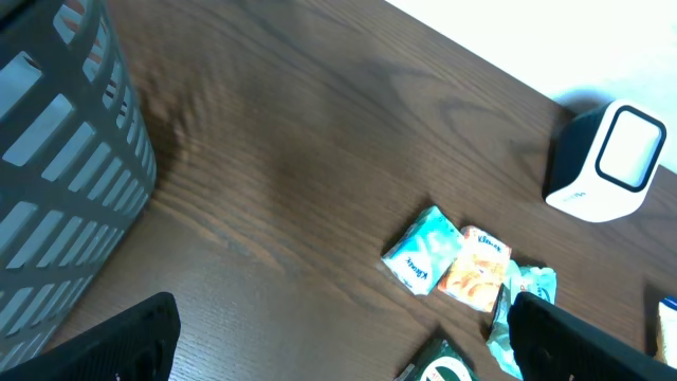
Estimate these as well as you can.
Input: Based on the wrist camera image, which vertical direction must the end effector shift to point directly at the grey slatted basket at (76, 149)?
Output: up
